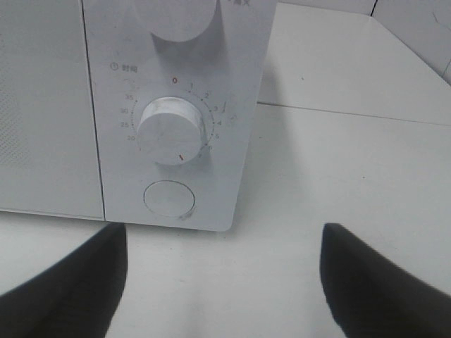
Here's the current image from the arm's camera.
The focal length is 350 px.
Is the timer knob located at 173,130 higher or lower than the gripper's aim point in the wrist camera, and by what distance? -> Up: 0.016 m
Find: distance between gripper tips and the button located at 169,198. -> 0.132 m
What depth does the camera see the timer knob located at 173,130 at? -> 0.193 m
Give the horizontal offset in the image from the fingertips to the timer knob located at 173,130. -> Left: 0.027 m
